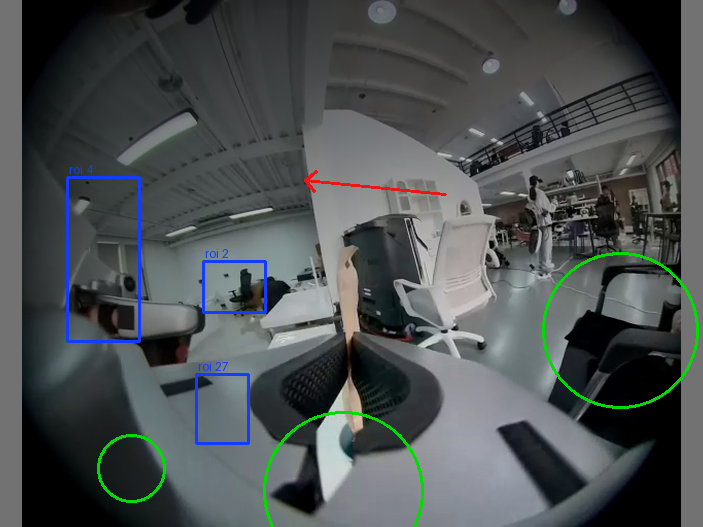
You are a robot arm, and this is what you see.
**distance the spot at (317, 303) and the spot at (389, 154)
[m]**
2.85

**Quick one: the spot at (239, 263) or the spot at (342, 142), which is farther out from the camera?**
spot at (239, 263)

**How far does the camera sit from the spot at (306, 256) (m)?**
4.55

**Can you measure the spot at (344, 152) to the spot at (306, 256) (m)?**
3.06

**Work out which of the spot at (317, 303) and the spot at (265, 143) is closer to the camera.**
spot at (317, 303)

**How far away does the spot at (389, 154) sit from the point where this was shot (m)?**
2.56

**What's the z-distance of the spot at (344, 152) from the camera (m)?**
2.31

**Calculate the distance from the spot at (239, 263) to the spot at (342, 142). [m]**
4.24

